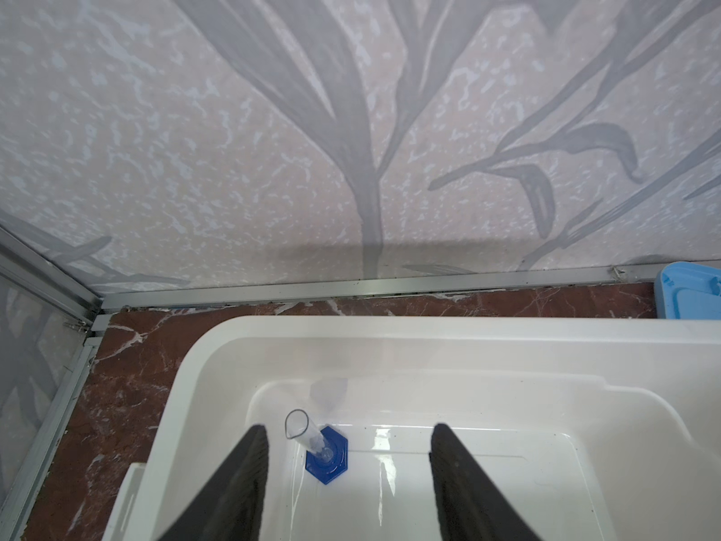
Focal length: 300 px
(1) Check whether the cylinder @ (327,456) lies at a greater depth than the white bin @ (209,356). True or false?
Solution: true
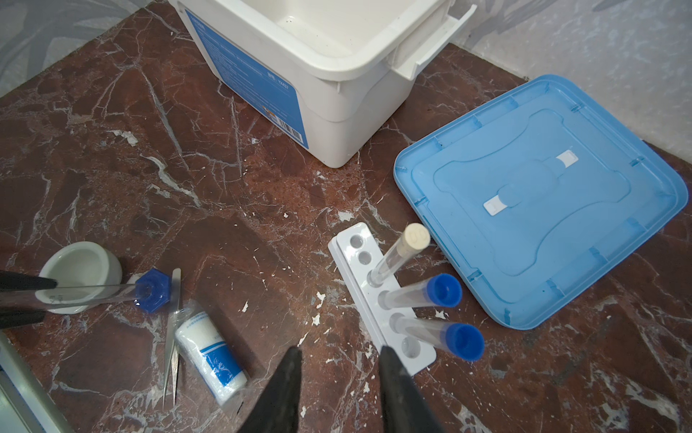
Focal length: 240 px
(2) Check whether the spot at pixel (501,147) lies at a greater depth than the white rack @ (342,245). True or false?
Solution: true
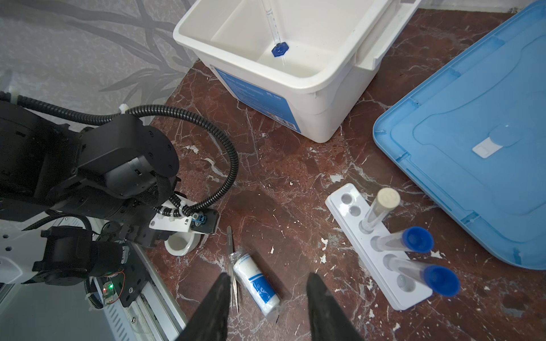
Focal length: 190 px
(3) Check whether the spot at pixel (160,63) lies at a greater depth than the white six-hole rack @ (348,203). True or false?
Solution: true
